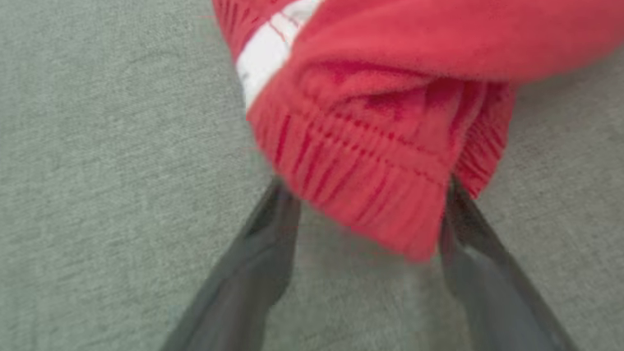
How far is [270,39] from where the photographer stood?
9.9cm

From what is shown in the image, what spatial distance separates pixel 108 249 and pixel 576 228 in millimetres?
136

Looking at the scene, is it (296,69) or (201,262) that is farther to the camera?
(201,262)

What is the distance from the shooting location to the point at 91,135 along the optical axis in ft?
0.47

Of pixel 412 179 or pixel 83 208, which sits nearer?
pixel 412 179

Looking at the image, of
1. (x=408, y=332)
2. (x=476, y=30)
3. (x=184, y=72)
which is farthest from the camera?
(x=184, y=72)

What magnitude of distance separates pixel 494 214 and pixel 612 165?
0.145 feet

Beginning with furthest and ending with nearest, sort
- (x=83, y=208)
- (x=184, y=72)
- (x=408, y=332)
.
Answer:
(x=184, y=72) > (x=83, y=208) > (x=408, y=332)

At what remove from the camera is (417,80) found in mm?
77

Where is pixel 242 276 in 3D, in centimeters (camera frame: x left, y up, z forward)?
(1.3, -1.9, 7.7)

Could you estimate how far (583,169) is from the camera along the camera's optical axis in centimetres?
11.6

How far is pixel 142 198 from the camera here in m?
0.13

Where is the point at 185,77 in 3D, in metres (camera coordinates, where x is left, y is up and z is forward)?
(0.046, 0.037, 0.152)

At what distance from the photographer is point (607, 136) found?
0.396 ft

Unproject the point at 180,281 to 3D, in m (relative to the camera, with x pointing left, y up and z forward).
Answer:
(0.036, -0.029, 0.114)

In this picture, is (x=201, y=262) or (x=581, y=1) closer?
(x=581, y=1)

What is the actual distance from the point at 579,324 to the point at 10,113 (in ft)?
0.65

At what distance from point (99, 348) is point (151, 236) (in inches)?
1.25

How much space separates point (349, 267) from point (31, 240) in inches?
3.77

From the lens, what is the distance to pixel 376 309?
4.07 inches

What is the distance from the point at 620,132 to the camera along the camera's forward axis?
121 mm

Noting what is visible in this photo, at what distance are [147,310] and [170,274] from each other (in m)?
0.01

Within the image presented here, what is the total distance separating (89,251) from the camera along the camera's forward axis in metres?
0.12
